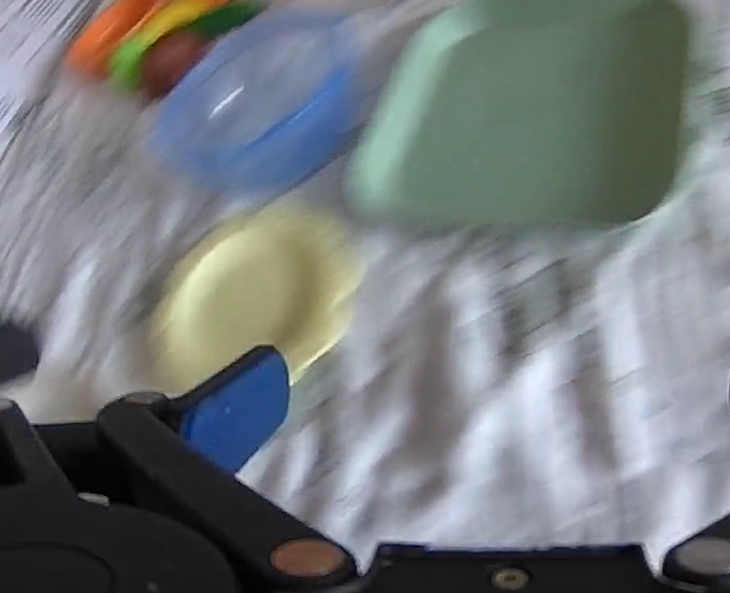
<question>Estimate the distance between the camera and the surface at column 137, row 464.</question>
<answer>80 mm</answer>
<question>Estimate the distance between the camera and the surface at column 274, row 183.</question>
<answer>308 mm</answer>
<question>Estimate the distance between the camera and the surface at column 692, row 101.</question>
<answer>251 mm</answer>
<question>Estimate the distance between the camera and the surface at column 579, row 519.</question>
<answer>199 mm</answer>
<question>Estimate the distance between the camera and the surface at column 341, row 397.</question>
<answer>260 mm</answer>
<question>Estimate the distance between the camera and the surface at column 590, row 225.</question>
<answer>245 mm</answer>
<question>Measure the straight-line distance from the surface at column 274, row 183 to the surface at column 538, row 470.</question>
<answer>173 mm</answer>
